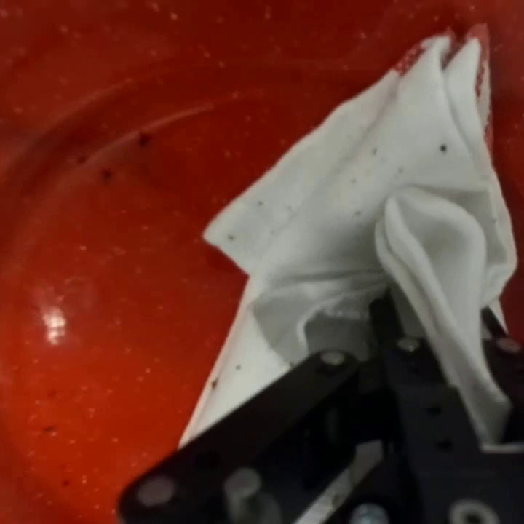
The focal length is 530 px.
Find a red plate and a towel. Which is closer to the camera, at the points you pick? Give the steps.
Red plate: at (84, 326), depth ≈ 17.4 cm
Towel: at (372, 213), depth ≈ 14.7 cm
Depths: 14.7 < 17.4
Closer: towel
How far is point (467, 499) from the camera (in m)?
0.07
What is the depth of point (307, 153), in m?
0.15
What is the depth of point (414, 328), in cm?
14.2
